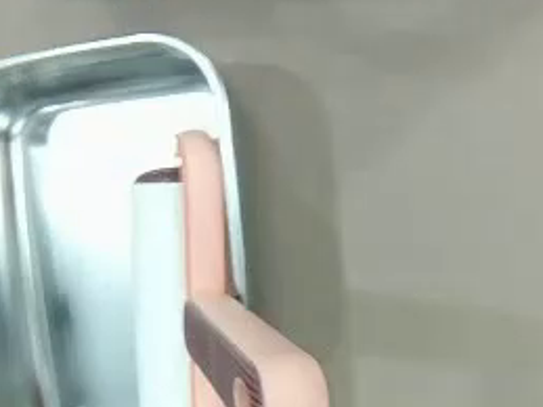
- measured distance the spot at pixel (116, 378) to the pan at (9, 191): 3.9 inches
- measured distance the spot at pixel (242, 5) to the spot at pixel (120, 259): 4.8 inches
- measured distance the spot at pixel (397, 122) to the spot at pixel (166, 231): 4.0 inches
